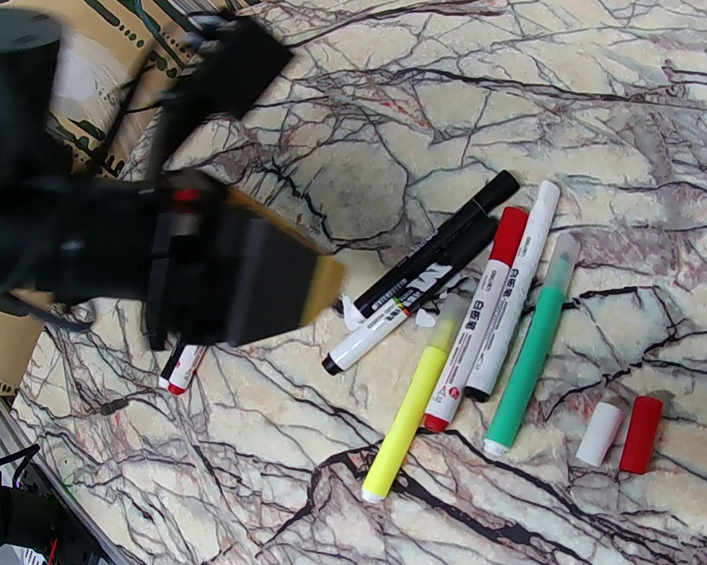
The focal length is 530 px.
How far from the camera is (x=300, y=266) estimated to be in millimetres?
233

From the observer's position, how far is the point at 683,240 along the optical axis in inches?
10.41

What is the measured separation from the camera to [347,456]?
322 millimetres

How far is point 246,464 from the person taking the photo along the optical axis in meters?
0.36

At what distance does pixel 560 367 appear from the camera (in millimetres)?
276

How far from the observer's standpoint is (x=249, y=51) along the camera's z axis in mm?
213

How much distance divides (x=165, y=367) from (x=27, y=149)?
29.8 cm

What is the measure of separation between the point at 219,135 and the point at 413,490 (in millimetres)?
450

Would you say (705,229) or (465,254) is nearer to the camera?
(705,229)

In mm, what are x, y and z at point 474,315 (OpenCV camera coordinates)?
(70, 19, 302)

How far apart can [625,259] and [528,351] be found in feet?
0.27

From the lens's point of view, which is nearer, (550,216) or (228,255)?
(228,255)

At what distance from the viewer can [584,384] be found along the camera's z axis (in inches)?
10.42

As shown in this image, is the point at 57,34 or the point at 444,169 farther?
the point at 444,169

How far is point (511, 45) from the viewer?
40.5 centimetres

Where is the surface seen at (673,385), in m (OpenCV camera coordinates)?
(0.171, 0.051, 0.237)

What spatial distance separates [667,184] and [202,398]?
380mm

